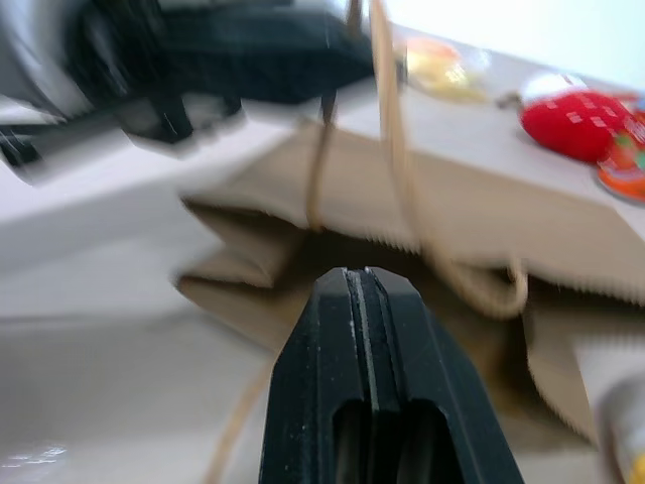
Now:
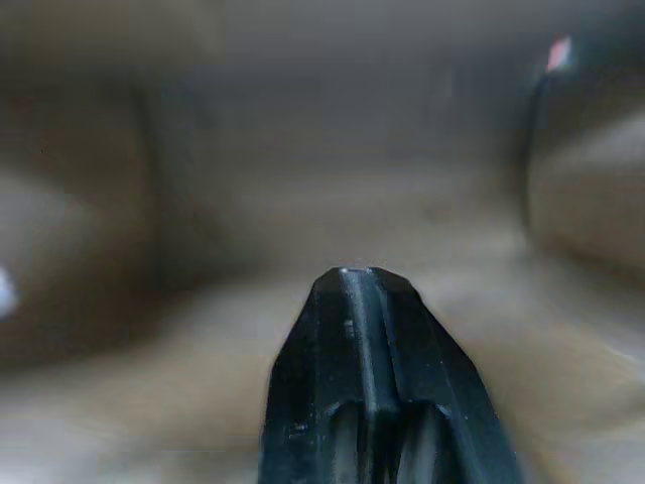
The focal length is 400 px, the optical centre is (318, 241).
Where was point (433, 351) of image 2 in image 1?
on the gripper
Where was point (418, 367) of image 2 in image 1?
on the gripper
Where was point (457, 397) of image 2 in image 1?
on the gripper
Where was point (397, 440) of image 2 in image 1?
on the gripper
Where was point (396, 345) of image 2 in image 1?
on the gripper
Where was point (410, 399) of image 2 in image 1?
on the gripper
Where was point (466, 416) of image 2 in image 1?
on the gripper
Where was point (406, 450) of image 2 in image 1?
on the gripper
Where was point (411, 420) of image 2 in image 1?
on the gripper
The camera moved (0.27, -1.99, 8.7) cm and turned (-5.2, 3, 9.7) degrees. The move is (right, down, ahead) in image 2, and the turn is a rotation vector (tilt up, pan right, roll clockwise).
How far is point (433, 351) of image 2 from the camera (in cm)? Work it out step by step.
Same point in image 1: it moves with the camera, so can't triangulate
Estimated depth ≈ 6.5 cm
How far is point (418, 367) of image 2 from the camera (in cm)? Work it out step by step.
Same point in image 1: it moves with the camera, so can't triangulate
Estimated depth ≈ 6.2 cm
